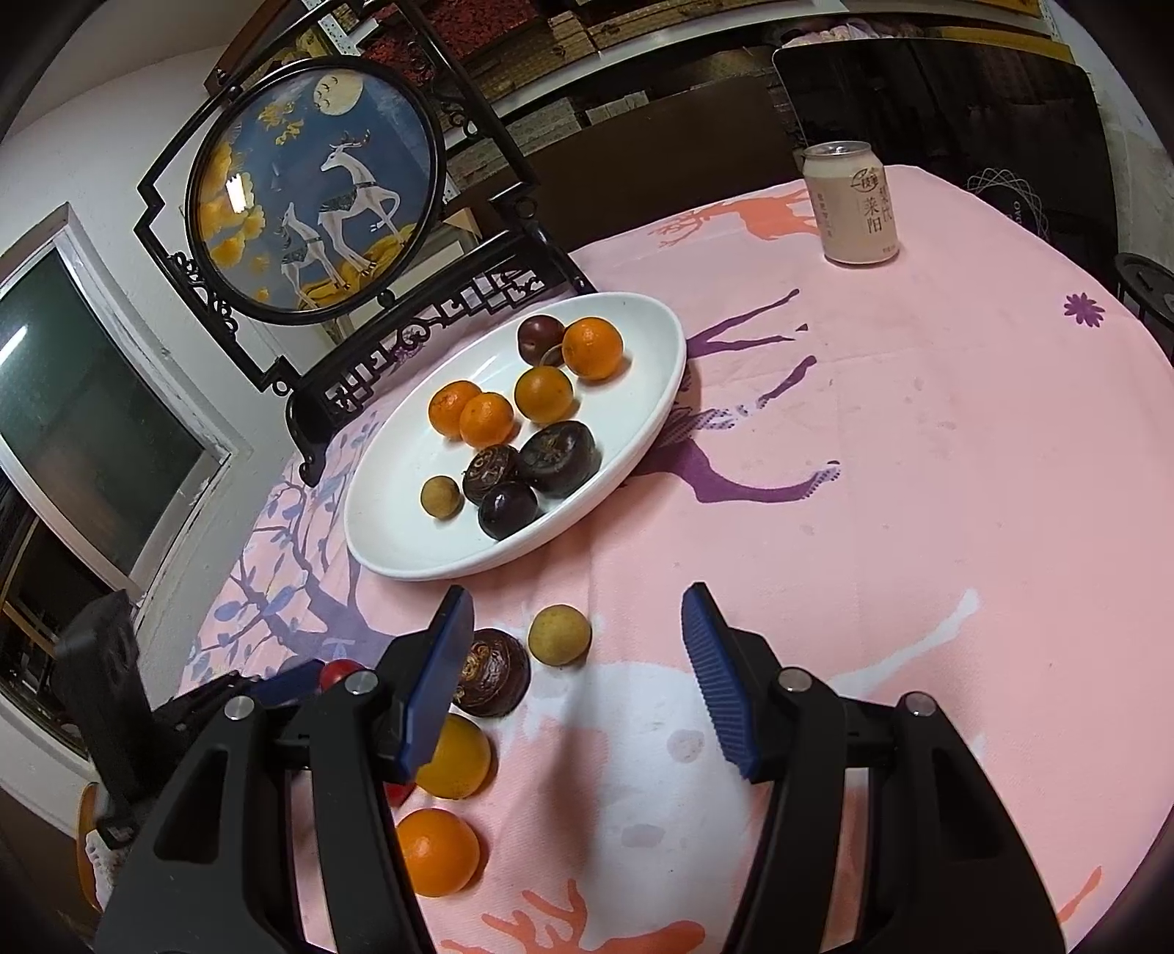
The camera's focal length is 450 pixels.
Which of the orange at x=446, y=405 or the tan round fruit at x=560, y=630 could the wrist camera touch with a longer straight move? The orange.
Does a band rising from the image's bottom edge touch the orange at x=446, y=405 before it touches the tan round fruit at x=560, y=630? No.
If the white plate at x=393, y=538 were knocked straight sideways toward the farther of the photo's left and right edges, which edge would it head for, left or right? Right.
